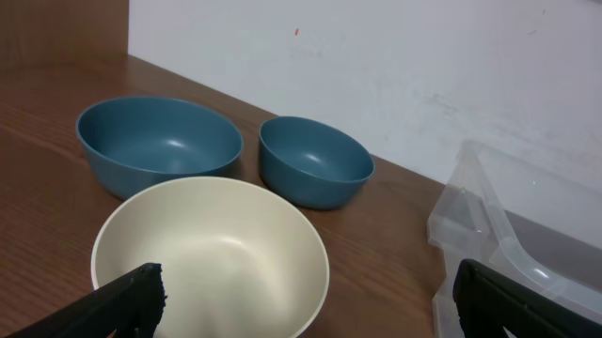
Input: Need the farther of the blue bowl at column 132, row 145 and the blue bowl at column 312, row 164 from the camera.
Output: The blue bowl at column 312, row 164
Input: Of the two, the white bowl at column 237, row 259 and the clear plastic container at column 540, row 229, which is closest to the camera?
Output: The white bowl
